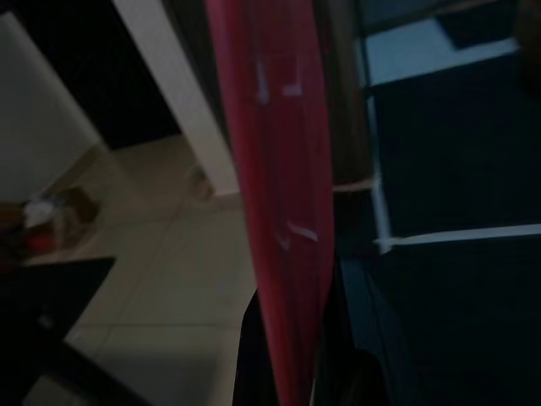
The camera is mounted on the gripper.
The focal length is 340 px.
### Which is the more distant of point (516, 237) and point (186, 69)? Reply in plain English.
Looking at point (516, 237) and point (186, 69), the one further back is point (186, 69).

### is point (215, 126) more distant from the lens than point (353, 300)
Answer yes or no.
Yes.

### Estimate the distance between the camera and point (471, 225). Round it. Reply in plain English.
The distance from the camera to point (471, 225) comes out to 95 centimeters.

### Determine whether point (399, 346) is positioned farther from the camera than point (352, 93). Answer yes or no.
No.

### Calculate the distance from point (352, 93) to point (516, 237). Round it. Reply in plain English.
distance from point (352, 93) to point (516, 237) is roughly 59 centimeters

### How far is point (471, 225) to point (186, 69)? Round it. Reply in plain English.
The vector from point (471, 225) to point (186, 69) has a length of 96 centimeters.

